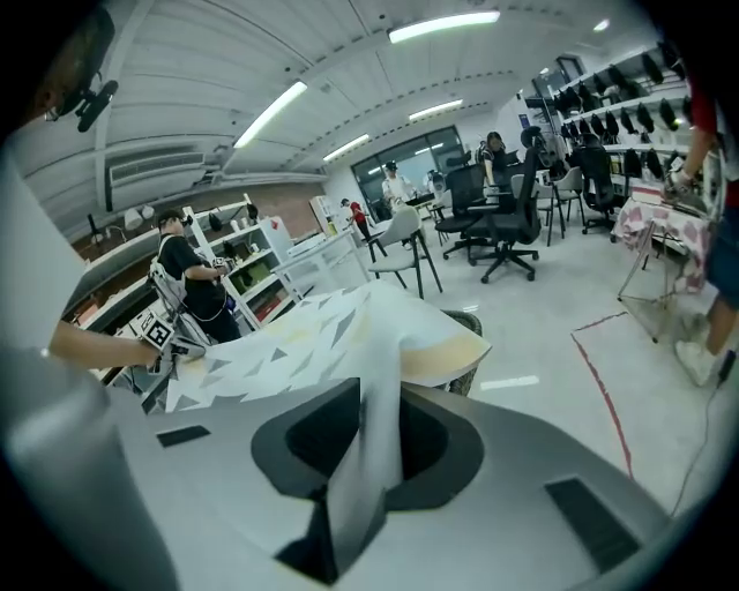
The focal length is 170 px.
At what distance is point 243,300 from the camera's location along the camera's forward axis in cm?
203.5

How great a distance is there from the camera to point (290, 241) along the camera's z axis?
313.0 cm

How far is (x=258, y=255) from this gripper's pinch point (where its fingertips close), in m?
2.925

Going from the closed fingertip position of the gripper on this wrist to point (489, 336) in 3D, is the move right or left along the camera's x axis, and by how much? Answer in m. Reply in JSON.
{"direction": "right", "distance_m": 0.768}

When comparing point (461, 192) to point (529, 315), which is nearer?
point (529, 315)

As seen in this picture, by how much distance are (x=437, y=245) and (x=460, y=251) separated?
1.867 feet

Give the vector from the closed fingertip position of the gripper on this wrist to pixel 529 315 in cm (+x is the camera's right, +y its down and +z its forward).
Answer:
(107.3, 9.1, 80.7)

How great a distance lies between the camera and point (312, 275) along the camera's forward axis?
61.24 inches

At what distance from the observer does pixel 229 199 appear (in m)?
2.604

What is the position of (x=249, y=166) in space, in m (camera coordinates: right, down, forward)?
(-2.621, -2.816, 2.909)

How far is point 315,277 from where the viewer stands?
1501 mm

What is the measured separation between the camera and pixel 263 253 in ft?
8.246

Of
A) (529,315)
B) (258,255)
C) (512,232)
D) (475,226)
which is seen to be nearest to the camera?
(529,315)

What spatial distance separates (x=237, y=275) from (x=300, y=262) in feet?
5.157

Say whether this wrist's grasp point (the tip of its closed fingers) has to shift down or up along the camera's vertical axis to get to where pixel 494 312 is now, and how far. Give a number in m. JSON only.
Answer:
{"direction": "down", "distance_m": 0.078}

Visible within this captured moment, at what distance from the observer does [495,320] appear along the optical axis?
103.4 cm

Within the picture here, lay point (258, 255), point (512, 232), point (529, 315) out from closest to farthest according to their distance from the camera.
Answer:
point (529, 315)
point (512, 232)
point (258, 255)

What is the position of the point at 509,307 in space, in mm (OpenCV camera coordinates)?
(1015, 98, 1056)

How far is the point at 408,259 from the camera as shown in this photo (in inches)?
52.99

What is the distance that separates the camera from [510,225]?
110.5cm

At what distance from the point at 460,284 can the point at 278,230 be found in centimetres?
305.3

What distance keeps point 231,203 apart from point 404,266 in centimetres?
358.5

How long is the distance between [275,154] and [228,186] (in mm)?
1362

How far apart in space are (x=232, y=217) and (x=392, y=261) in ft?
9.652

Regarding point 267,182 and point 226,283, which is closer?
point 226,283

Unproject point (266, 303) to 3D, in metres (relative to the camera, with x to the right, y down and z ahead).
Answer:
(-1.723, 0.151, 2.694)

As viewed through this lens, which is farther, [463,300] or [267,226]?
[267,226]
